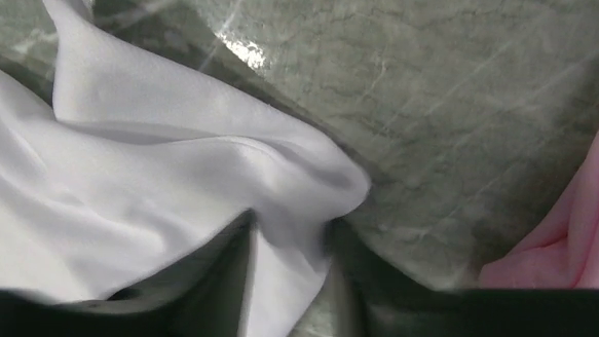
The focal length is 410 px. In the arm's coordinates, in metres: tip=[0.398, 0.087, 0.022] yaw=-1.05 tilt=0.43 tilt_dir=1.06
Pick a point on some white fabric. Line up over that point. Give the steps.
White fabric: at (96, 190)
Spot straight below the gripper: (289, 220)
Error right in the picture ≈ -0.069 m
Error up in the picture ≈ 0.012 m
Picture right, in the arm's axes = (cos(yaw), sin(yaw)) = (cos(-1.05), sin(-1.05)) = (0.498, -0.867)
Picture up, in the arm's axes = (-sin(yaw), cos(yaw)) = (0.867, 0.498)
Move = error right * picture right + error up * picture up = -0.069 * (0.498, -0.867) + 0.012 * (0.867, 0.498) = (-0.024, 0.066) m
New position = tip + move = (0.398, 0.087) + (-0.024, 0.066) = (0.374, 0.153) m
Length of the move = sqrt((-0.024)^2 + 0.066^2) = 0.070 m
Already lined up (within 0.02 m)? 0.070 >= 0.02, so no
